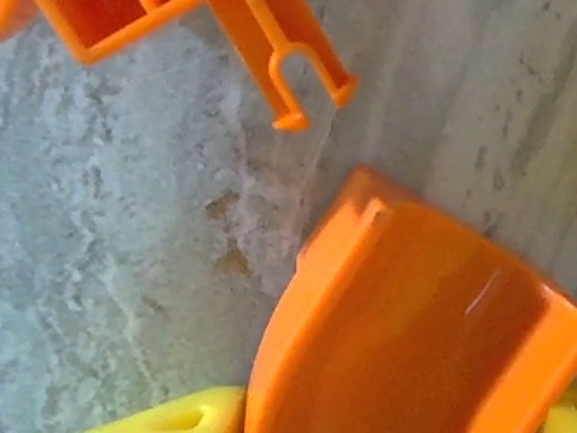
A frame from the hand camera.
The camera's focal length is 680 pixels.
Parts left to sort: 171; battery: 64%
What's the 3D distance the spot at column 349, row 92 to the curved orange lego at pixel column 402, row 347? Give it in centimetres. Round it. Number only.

3

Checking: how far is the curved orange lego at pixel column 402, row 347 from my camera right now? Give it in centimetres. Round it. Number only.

8

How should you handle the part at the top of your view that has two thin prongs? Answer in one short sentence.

Grip it by its sturdier body so the thin prongs don't bend or snap.

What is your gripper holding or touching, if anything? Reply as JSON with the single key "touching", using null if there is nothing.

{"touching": "curved orange plastic piece"}

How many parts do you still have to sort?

171 parts

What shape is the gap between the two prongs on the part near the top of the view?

A narrow U shape

